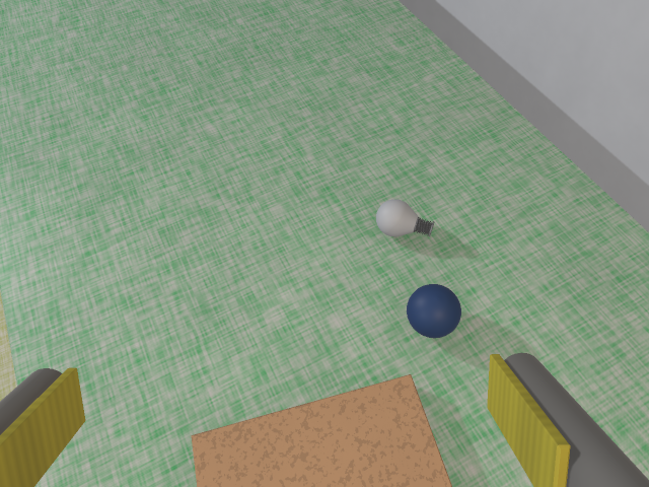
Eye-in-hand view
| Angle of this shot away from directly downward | 33° |
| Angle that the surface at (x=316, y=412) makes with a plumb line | 90° |
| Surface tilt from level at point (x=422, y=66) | 0° |
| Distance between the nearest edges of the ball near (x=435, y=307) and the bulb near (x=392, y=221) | 5.0 cm |
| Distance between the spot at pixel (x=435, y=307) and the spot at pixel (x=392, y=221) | 8.7 cm |
